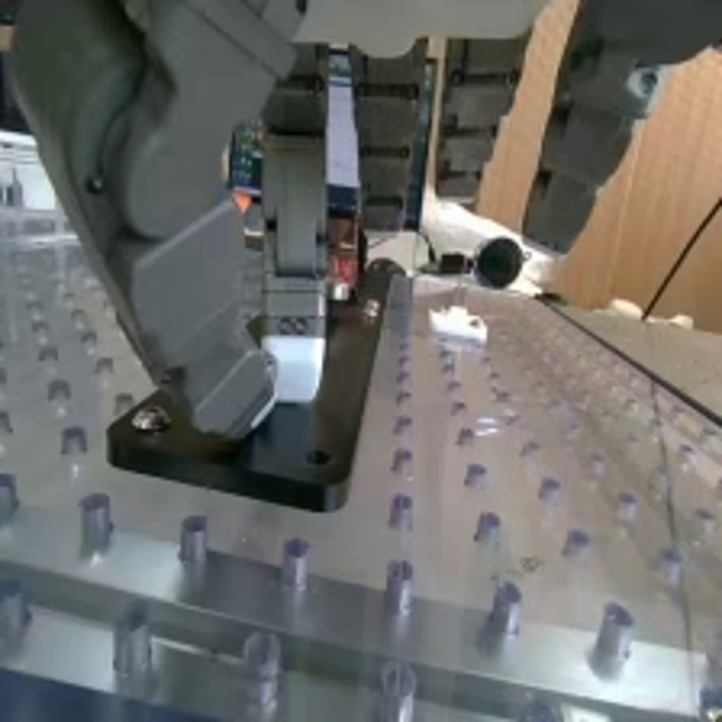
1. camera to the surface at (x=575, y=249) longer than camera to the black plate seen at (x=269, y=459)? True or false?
true
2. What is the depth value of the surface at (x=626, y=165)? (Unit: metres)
The surface at (x=626, y=165) sits about 2.616 metres away.
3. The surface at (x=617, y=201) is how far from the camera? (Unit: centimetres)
About 263.4 centimetres from the camera.
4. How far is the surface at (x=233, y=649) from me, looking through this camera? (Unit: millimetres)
Maybe 82 millimetres.
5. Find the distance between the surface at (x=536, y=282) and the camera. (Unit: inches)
49.5 inches or so.
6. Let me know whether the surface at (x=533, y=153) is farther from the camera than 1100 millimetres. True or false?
true
